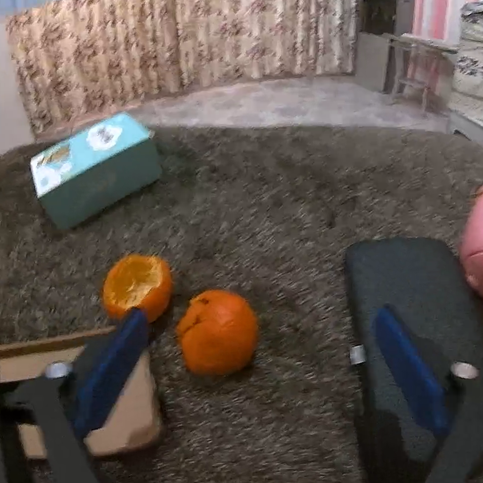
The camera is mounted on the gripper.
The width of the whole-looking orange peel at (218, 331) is 4 centimetres.
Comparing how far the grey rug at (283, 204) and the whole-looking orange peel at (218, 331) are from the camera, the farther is the grey rug.
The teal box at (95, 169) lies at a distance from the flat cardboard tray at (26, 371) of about 16 centimetres.
